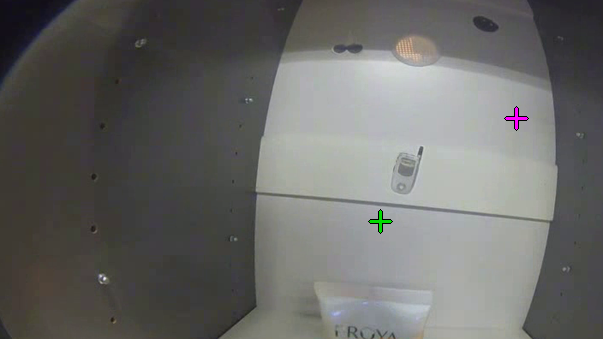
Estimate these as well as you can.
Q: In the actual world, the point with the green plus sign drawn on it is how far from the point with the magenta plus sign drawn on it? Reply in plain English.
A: approx 8.1 inches
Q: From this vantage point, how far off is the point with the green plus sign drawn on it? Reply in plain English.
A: Somewhere near 10.6 inches.
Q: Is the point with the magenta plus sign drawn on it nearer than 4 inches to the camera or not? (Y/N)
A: N
